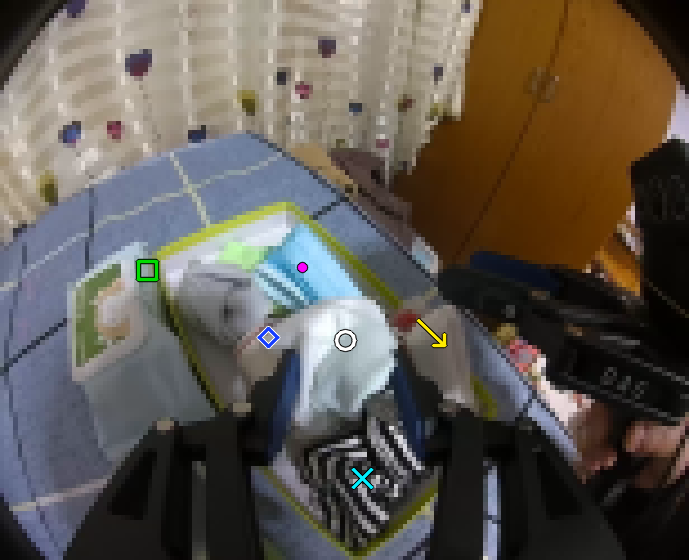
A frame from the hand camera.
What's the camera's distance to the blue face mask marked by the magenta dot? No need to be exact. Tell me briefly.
Maybe 7 inches.
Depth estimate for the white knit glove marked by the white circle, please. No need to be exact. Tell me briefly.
Roughly 5 inches.
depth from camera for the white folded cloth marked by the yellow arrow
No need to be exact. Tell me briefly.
It's about 6 inches away.
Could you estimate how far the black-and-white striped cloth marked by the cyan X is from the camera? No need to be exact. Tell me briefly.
Close to 5 inches.
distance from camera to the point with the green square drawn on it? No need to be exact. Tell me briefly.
The point with the green square drawn on it sits about 6 inches away.
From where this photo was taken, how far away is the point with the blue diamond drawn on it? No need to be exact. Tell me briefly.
That's 5 inches.
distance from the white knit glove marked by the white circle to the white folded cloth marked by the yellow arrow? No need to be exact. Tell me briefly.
It comes to 3 inches.
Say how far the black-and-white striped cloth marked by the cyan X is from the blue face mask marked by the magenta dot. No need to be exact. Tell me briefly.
Close to 5 inches.
